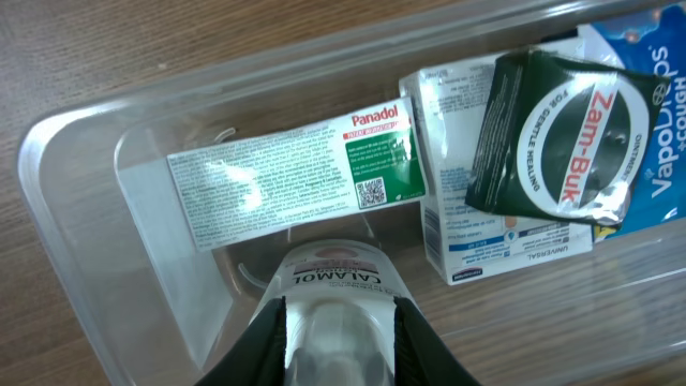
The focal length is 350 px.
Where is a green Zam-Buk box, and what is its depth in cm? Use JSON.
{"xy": [572, 110], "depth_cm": 13.0}
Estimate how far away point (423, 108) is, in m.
0.155
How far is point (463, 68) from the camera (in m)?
0.151
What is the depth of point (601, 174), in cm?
14.0
